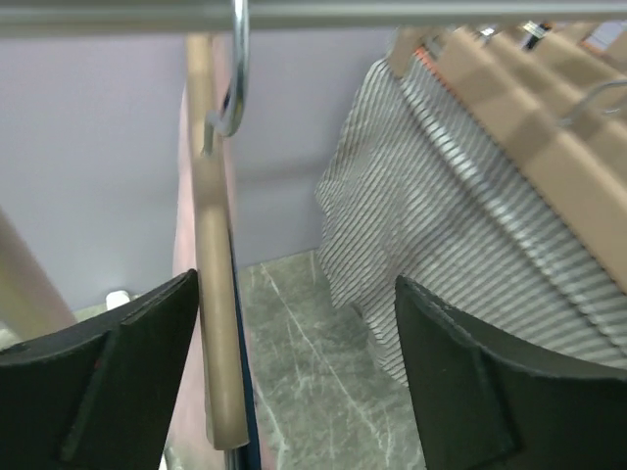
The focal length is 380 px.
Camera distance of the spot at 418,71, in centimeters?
roughly 28.4 cm
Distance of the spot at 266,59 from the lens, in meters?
roughly 0.321 m
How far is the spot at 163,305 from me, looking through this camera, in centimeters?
roughly 11.3 cm
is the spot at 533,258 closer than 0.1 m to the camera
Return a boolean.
false
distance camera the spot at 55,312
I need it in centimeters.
roughly 13.5 cm
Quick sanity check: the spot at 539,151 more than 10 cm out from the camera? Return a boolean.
true
